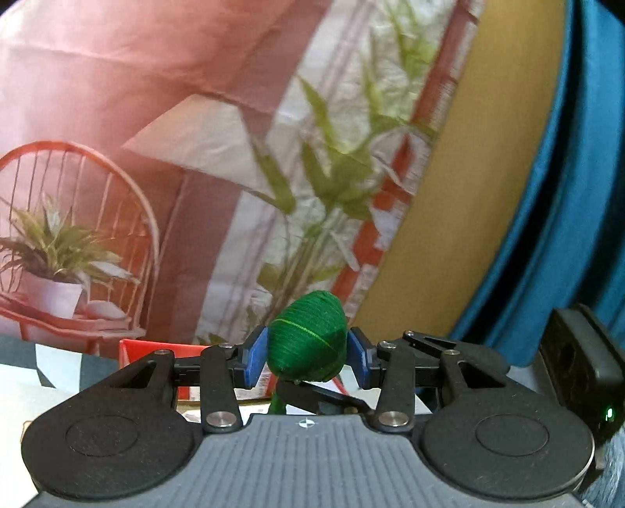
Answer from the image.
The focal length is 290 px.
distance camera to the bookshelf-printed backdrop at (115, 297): not in view
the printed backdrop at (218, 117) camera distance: 16 inches
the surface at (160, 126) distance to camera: 15 inches
